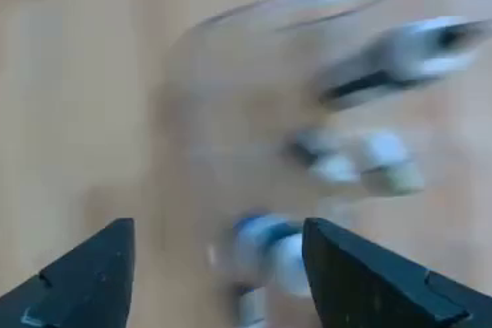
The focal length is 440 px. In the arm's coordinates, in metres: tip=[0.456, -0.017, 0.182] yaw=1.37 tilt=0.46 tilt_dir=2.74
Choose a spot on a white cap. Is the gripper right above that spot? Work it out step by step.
White cap: at (289, 267)
Spot straight below the gripper: (176, 220)
Gap right in the image: about 0.049 m
Gap up in the image: about -0.021 m
Image right, in the arm's axes = (cos(yaw), sin(yaw)) = (cos(1.37), sin(1.37)) = (0.199, 0.980)
Image up, in the arm's axes = (-sin(yaw), cos(yaw)) = (-0.980, 0.199)
Move = gap right * image right + gap up * image up = 0.049 * (0.199, 0.980) + (-0.021) * (-0.980, 0.199) = (0.030, 0.044) m
Goal = tip + move = (0.456, -0.017) + (0.030, 0.044) = (0.486, 0.027) m
Length of the move = sqrt(0.030^2 + 0.044^2) = 0.053 m
Lined up (within 0.02 m)? 0.053 >= 0.02, so no
